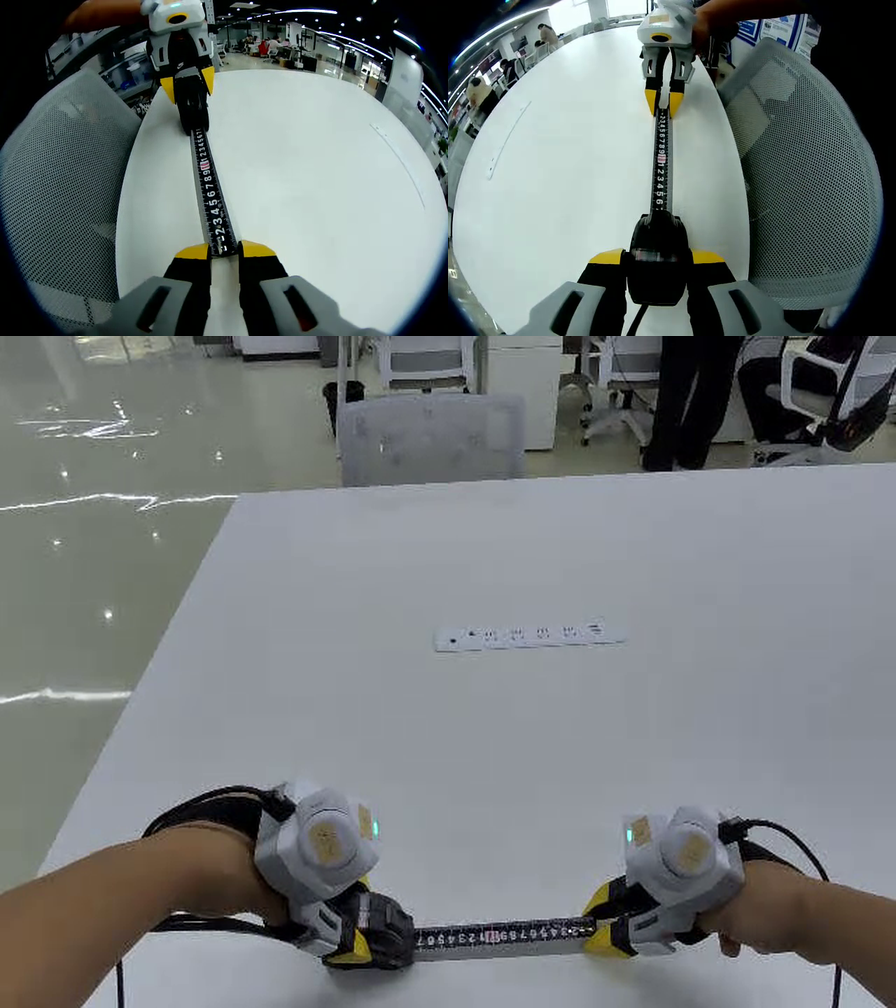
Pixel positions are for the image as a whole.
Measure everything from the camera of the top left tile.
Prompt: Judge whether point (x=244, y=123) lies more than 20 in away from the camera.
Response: Nope

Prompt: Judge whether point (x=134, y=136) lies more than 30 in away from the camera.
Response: Nope

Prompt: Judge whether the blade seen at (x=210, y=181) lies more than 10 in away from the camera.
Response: Nope

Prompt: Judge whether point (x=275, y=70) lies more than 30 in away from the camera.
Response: Nope

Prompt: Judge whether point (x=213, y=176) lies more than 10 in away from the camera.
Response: Nope

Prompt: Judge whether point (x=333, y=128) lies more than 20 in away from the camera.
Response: Nope

